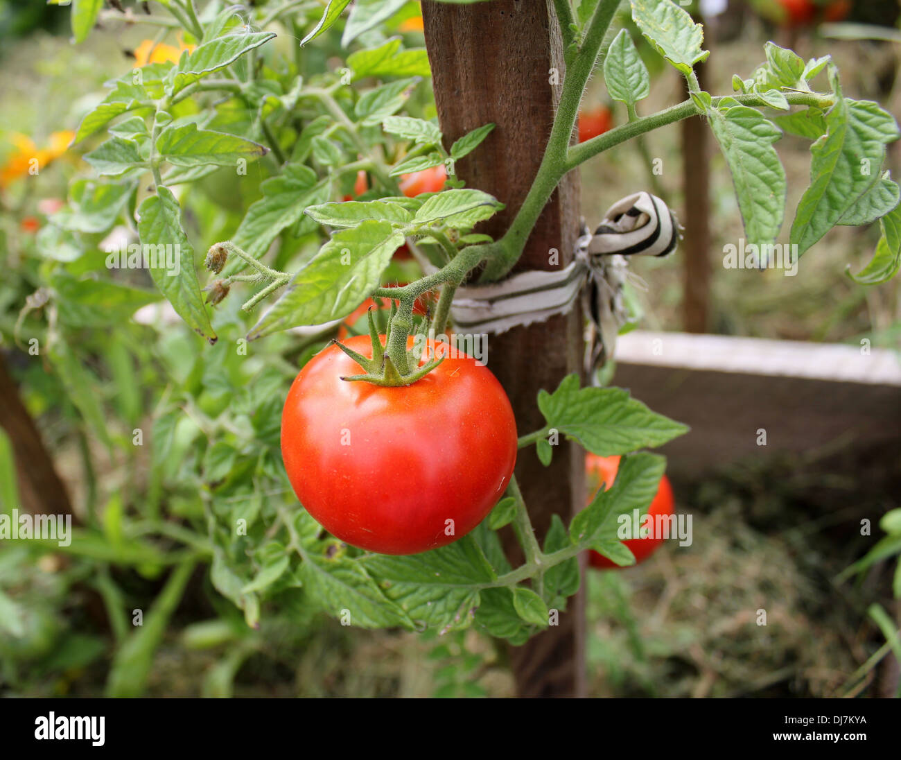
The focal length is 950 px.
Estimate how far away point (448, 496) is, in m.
0.276
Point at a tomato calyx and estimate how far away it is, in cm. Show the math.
Location: (385, 359)
Edge pixels: (334, 344), (443, 356)
Span in the image = sqrt((443 - 334)**2 + (356 - 344)**2) = 110 px
Real span ~ 3.2 cm
Depth = focal length * real span / span in the image = 950 * 3.2 / 110 = 27.6 cm
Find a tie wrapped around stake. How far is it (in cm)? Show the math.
Location: (576, 279)
Edge pixels: (457, 331), (678, 226)
Span in the image = sqrt((678 - 457)**2 + (331 - 226)**2) = 245 px
Real span ~ 8.8 cm
Depth = focal length * real span / span in the image = 950 * 8.8 / 245 = 34.1 cm
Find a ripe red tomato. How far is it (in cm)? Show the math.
Location: (396, 451)
Edge pixels: (281, 440), (513, 462)
Span in the image = sqrt((513 - 281)**2 + (462 - 440)**2) = 233 px
Real span ~ 6.8 cm
Depth = focal length * real span / span in the image = 950 * 6.8 / 233 = 27.7 cm
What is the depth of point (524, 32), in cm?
29.5
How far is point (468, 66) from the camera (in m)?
0.305
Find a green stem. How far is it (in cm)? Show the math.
Location: (669, 119)
Edge pixels: (567, 150), (829, 96)
Span in the image = sqrt((829 - 567)**2 + (150 - 96)**2) = 268 px
Real span ~ 7.7 cm
Depth = focal length * real span / span in the image = 950 * 7.7 / 268 = 27.3 cm
